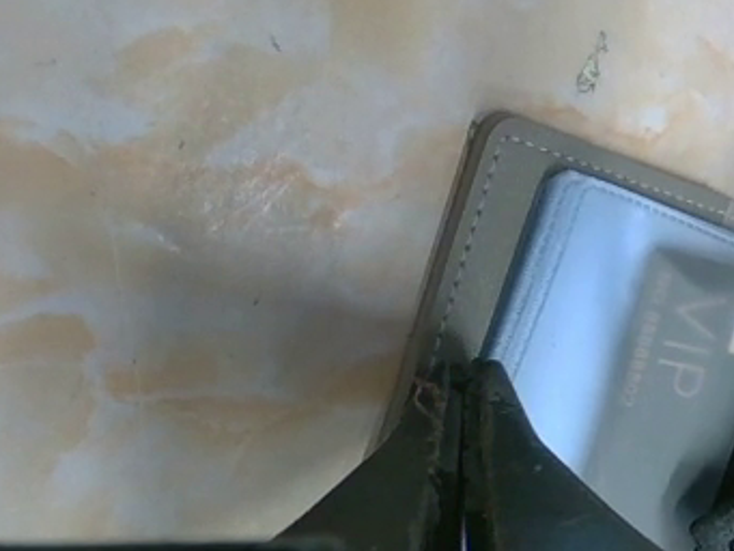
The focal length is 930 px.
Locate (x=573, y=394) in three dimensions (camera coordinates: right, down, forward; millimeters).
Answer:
(35, 20, 154)

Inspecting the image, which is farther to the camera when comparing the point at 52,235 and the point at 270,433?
the point at 270,433

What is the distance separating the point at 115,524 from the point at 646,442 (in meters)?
0.090

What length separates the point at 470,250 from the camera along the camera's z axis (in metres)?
0.142

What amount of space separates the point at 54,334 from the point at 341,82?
48mm

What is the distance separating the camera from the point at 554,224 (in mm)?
144

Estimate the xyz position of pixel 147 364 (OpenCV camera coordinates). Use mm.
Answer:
(-28, 12, 125)

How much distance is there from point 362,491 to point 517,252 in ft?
0.204

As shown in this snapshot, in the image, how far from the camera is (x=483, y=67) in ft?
0.440

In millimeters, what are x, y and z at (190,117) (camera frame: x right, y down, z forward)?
(-22, -20, 118)

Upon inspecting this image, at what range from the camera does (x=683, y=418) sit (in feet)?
0.537

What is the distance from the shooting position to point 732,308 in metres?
0.162

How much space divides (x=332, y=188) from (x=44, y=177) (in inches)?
1.45

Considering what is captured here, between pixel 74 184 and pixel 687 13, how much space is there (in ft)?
0.327

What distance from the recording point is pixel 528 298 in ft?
0.478

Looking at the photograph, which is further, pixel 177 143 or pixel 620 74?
pixel 620 74

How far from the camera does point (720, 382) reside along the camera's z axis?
16.5 cm

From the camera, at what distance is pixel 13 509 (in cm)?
12.2

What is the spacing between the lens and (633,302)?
153mm

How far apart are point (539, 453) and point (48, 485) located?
2.48 inches

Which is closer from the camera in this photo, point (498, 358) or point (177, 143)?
point (177, 143)
